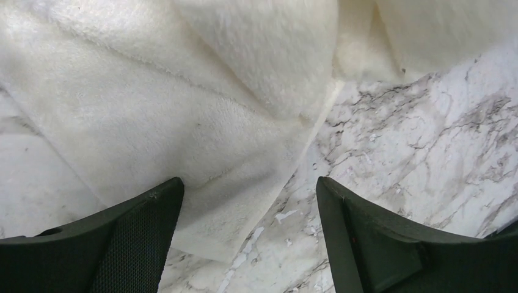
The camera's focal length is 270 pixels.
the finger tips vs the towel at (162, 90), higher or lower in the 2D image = lower
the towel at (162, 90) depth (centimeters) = 13.4
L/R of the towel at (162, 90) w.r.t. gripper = left
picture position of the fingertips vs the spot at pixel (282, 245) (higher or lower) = higher
